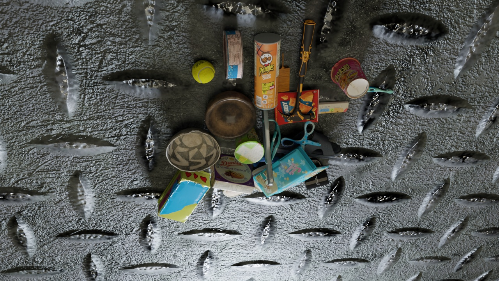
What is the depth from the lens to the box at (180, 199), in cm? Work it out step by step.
Edge pixels: (202, 171), (167, 218)
Actual size parallel to the image plane ≈ 22.0 cm
Apparent size = √((202 − 167)² + (218 − 171)²) = 59 px
Focal length ≈ 360 px
Distance from the camera = focal length × actual size ÷ apparent size = 360 × 22.0 ÷ 59 = 134.2 cm
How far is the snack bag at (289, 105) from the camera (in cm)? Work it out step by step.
Edge pixels: (274, 108), (318, 108)
Actual size parallel to the image plane ≈ 14.3 cm
Apparent size = 318 − 274 = 44 px
Distance from the camera = focal length × actual size ÷ apparent size = 360 × 14.3 ÷ 44 = 117.0 cm
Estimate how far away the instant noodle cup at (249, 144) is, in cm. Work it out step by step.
Edge pixels: (241, 136), (254, 163)
Actual size parallel to the image plane ≈ 10.0 cm
Apparent size = √((254 − 241)² + (163 − 136)²) = 30 px
Distance from the camera = focal length × actual size ÷ apparent size = 360 × 10.0 ÷ 30 = 120.0 cm
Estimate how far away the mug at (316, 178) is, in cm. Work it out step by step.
Edge pixels: (313, 158), (313, 188)
Actual size parallel to the image plane ≈ 11.6 cm
Apparent size = 188 − 158 = 30 px
Distance from the camera = focal length × actual size ÷ apparent size = 360 × 11.6 ÷ 30 = 139.2 cm
